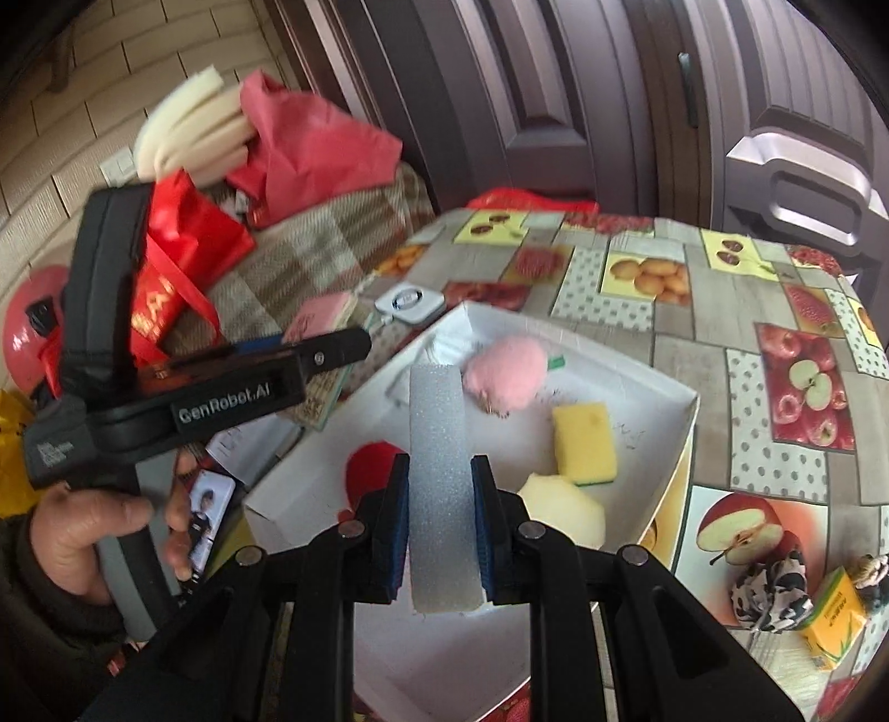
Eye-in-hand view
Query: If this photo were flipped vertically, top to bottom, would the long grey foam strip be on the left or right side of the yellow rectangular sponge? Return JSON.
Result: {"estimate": "left"}
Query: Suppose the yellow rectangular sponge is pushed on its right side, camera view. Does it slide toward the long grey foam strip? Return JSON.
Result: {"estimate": "yes"}
